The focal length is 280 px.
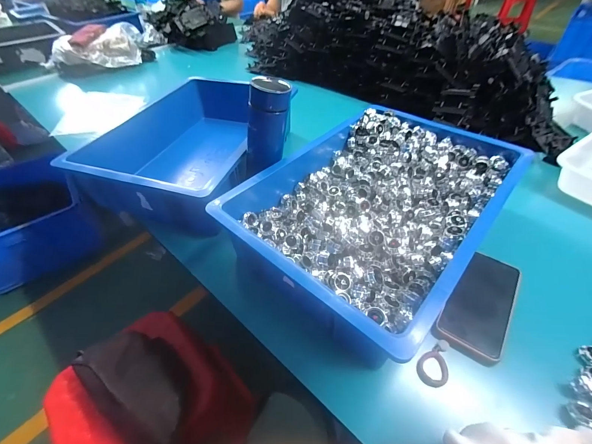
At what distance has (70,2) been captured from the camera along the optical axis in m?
1.511

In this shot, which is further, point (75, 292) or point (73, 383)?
point (75, 292)

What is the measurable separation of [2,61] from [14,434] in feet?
5.148

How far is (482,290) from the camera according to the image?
0.412m

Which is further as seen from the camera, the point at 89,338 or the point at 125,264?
the point at 125,264

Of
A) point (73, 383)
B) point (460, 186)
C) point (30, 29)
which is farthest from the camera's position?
point (30, 29)

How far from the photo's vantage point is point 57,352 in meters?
1.158

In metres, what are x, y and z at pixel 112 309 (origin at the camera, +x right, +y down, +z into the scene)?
(-0.842, 0.402, 1.289)

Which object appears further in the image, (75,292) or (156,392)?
(75,292)

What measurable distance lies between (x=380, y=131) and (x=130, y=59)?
1.281m

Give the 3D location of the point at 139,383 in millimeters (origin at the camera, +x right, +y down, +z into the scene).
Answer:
(-285, 294, 511)

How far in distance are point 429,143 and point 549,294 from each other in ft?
1.673

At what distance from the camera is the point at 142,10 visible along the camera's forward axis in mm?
1703

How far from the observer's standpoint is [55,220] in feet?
4.473

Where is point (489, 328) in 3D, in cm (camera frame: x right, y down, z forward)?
(25.7, 14.2, 37.4)

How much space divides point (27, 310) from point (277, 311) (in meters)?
1.533

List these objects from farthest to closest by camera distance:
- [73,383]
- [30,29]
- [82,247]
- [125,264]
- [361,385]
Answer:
1. [30,29]
2. [82,247]
3. [125,264]
4. [73,383]
5. [361,385]

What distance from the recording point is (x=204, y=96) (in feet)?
2.797

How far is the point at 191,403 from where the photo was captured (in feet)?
1.834

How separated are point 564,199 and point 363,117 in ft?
1.499

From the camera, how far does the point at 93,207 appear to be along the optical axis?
140.7 centimetres

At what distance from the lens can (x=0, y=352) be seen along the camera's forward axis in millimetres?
1150

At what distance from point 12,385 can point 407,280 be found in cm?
152.9
